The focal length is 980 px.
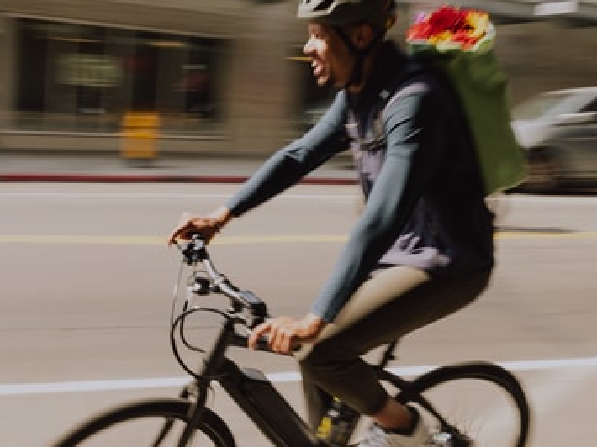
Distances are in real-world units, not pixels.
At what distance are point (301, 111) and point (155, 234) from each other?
13025 mm

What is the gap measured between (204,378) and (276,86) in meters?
19.2

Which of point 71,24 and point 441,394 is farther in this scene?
point 71,24

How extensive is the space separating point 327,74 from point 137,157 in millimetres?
15111

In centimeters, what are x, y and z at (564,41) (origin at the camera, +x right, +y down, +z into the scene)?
(670, -460, 2451)

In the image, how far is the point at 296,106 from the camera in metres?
22.3

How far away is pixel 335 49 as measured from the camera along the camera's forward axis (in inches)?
118

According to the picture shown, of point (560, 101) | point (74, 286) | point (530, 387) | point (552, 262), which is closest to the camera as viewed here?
point (530, 387)

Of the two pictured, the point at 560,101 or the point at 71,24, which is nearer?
the point at 560,101

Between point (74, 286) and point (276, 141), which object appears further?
point (276, 141)

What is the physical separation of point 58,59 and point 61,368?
16.2m

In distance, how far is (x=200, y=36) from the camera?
2145cm

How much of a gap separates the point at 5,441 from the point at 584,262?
5.99 meters

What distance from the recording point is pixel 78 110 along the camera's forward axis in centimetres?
2078

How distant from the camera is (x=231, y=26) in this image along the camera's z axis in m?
21.5

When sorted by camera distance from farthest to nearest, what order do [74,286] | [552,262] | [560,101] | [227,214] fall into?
[560,101], [552,262], [74,286], [227,214]

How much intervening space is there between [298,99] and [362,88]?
19372 millimetres

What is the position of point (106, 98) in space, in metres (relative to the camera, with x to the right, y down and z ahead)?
(-4.05, -2.65, 21.04)

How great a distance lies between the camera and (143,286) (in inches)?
290

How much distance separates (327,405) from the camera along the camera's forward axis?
337cm

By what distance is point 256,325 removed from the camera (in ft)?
9.89

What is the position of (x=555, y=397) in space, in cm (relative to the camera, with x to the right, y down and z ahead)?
(137, 93, 514)

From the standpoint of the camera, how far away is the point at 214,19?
2125 cm
